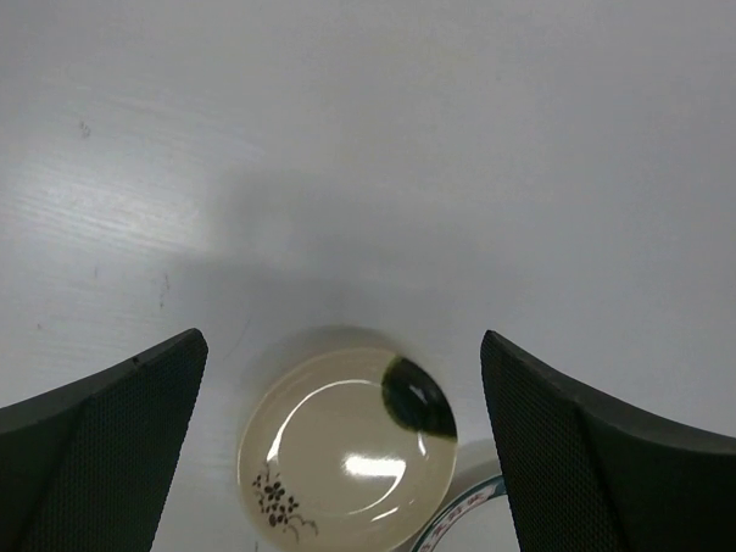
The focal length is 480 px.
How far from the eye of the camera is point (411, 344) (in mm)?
332

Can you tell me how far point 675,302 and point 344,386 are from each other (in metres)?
0.282

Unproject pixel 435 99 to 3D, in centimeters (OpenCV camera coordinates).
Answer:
(4.5, -11.7, 32.0)

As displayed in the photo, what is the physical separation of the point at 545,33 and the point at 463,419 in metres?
0.281

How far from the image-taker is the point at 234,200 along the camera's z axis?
291mm

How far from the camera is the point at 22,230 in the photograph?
26.2 centimetres

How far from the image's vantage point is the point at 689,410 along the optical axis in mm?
408

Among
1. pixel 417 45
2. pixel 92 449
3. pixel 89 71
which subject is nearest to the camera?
pixel 92 449

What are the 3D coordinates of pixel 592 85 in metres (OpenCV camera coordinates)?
(0.164, -0.139, 0.352)

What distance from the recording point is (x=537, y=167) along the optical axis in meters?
0.345

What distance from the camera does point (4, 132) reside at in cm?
25.5

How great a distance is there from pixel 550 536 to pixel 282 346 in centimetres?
23.4

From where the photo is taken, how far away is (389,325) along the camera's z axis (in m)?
0.327

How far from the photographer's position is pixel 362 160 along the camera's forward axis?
1.019 feet

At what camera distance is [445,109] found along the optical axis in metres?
0.322

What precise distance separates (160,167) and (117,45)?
0.229ft

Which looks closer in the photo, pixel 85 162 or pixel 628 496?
pixel 628 496

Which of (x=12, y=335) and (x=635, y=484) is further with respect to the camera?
(x=12, y=335)

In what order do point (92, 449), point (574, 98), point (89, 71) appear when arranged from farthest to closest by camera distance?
point (574, 98) → point (89, 71) → point (92, 449)

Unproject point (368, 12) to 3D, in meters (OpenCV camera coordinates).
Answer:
(0.000, -0.166, 0.303)

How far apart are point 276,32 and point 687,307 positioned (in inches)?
14.92

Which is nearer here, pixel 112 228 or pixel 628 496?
pixel 628 496

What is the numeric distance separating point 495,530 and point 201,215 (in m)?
0.314
